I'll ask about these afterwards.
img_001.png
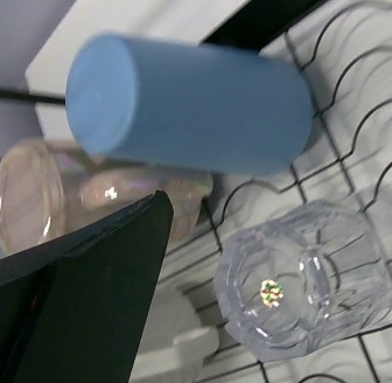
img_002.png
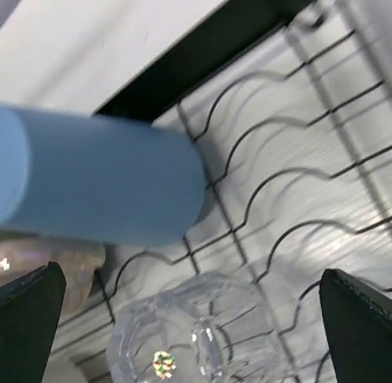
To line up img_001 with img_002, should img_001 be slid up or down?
down
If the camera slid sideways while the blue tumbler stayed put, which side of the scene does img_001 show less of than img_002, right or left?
right
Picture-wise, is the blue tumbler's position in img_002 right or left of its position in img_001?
left
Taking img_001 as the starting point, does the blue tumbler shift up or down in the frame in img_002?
down
